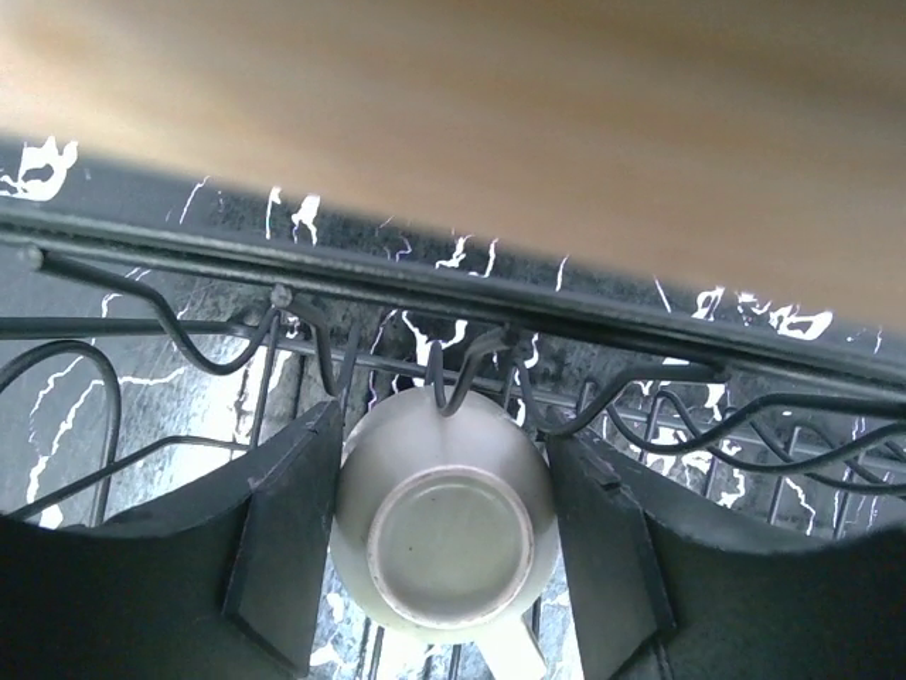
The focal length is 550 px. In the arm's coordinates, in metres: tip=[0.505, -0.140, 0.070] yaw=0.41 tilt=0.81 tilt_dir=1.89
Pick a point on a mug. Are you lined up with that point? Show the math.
Mug: at (445, 537)
Going straight down, the gripper lands at: (447, 416)
Offset right in the picture: about -0.003 m
Offset up in the picture: about -0.020 m
Picture right, in the arm's axes = (cos(yaw), sin(yaw)) = (cos(0.41), sin(0.41)) = (0.917, 0.399)
Picture up, in the arm's axes = (-sin(yaw), cos(yaw)) = (-0.399, 0.917)
Move = offset right * picture right + offset up * picture up = -0.003 * (0.917, 0.399) + (-0.020) * (-0.399, 0.917) = (0.005, -0.020) m
Target = tip + move = (0.505, -0.140) + (0.005, -0.020) = (0.510, -0.160) m
Length of the move = sqrt(0.005^2 + (-0.020)^2) = 0.021 m
Lined up (within 0.02 m)? 0.021 >= 0.02, so no
